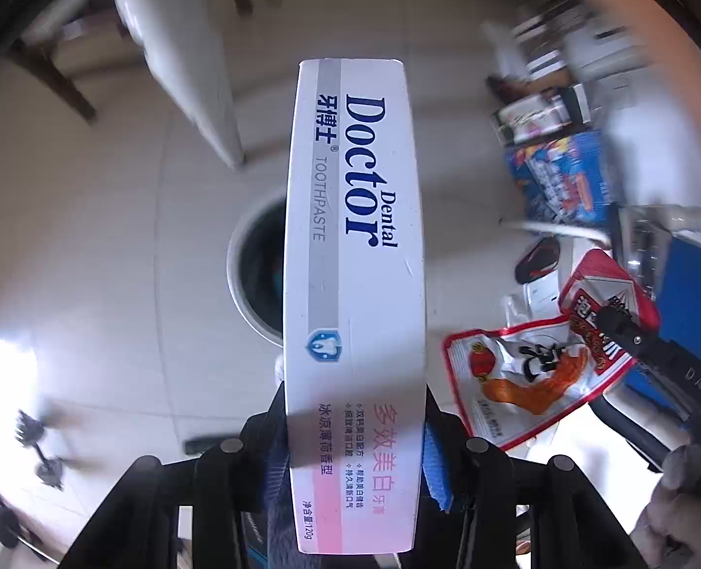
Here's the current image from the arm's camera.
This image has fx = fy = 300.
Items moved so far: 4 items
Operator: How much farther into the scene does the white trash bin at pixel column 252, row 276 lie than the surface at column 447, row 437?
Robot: 38.6 centimeters
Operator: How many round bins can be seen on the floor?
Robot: One bin
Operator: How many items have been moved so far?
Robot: 4 items
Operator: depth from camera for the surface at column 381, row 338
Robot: 9.1 centimeters
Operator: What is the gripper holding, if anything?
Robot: The gripper is holding a white toothpaste box.
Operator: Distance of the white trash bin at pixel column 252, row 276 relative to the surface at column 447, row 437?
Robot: 43.3 centimeters
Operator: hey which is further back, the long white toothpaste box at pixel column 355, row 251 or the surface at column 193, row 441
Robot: The surface at column 193, row 441
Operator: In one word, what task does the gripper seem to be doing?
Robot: Picking
